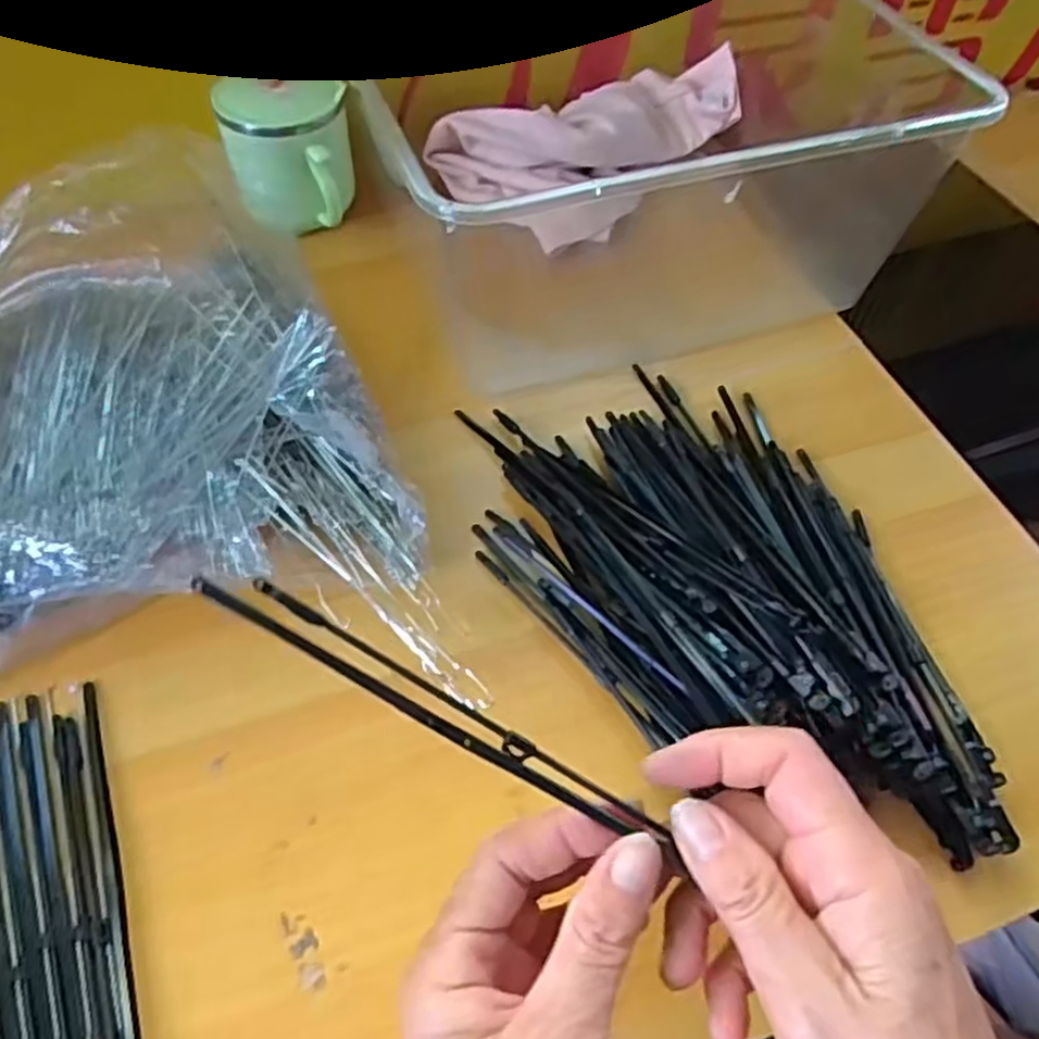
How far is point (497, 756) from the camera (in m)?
0.24
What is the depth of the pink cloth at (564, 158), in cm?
57.2
